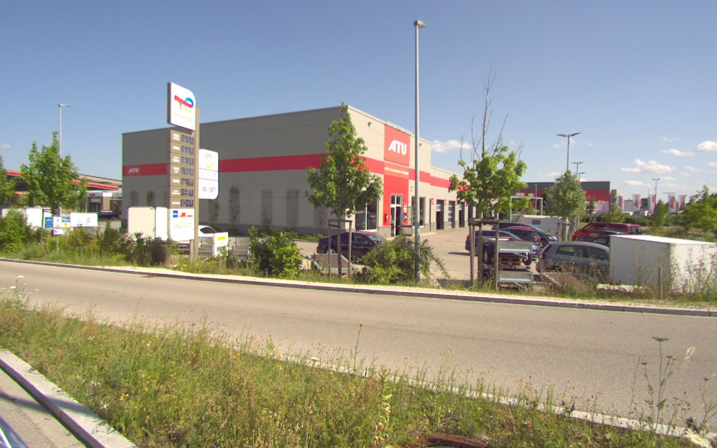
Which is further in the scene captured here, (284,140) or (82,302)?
(284,140)

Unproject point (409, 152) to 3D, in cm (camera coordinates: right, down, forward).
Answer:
(461, -631, 3871)

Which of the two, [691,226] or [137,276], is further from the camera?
[691,226]

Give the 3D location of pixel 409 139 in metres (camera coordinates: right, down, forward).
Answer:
(4.56, -7.47, 38.61)

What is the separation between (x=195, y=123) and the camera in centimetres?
1554

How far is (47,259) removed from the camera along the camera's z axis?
53.2 feet

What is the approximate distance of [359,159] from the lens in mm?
12932

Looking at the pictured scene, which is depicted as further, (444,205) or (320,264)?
(444,205)

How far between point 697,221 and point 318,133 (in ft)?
121

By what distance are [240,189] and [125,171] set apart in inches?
590

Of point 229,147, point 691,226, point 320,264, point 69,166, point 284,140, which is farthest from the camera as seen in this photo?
point 691,226

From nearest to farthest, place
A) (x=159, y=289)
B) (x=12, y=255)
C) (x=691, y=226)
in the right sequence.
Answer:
(x=159, y=289), (x=12, y=255), (x=691, y=226)

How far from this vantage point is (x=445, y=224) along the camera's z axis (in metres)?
52.6

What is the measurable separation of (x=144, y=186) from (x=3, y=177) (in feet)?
51.0

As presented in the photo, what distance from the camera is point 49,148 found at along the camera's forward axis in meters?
19.5

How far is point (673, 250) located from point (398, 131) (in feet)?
85.2

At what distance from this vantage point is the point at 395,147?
3590 cm

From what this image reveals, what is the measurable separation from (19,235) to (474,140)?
20987 millimetres

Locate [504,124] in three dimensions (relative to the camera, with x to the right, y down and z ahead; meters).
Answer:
(3.65, -2.43, 10.83)

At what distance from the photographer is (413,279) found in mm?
12121

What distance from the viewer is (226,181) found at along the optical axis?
33.6m

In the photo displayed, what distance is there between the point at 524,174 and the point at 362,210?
4.68 m

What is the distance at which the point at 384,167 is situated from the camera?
3399 cm
